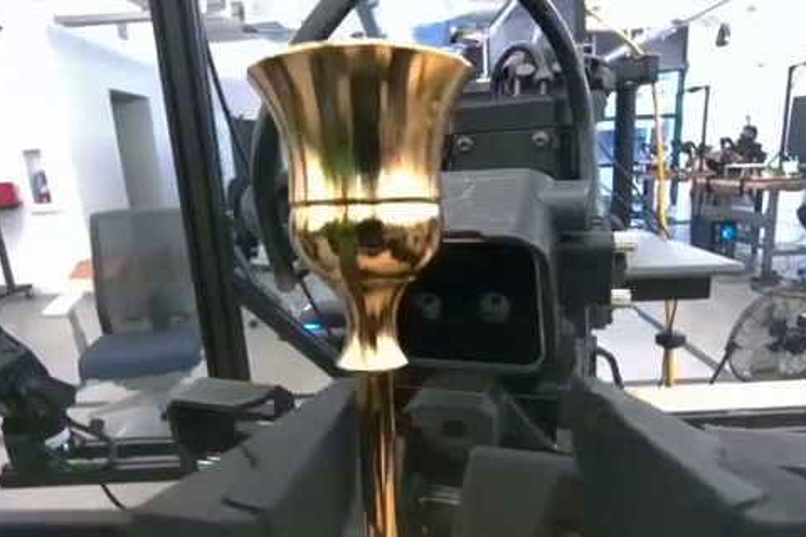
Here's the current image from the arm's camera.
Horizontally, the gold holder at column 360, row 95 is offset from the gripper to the left.
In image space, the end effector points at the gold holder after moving up.
